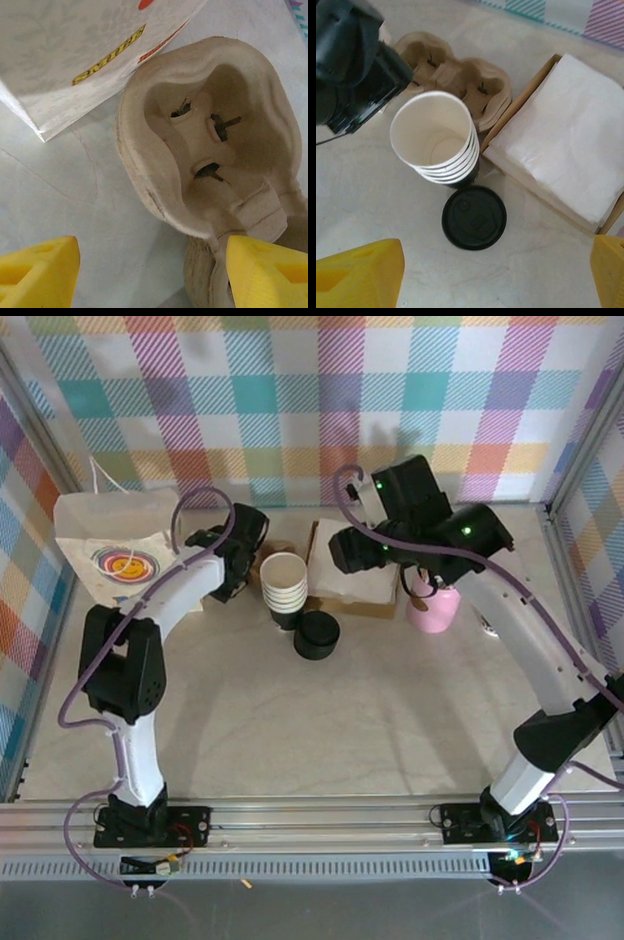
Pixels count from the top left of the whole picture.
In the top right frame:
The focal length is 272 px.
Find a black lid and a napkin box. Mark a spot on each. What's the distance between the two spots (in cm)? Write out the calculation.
Black lid: pixel (474, 216), depth ~ 35.9 cm
Napkin box: pixel (578, 143), depth ~ 39.9 cm
Gap in the image plane ~ 18.0 cm
Depth gap = 39.9 - 35.9 = 4.0 cm
Total distance = sqrt(gap in the image plane**2 + depth gap**2) = sqrt(18.0**2 + 4.0**2) = 18.4 cm
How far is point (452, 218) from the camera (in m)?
0.356
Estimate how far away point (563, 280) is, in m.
0.386
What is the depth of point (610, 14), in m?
0.477
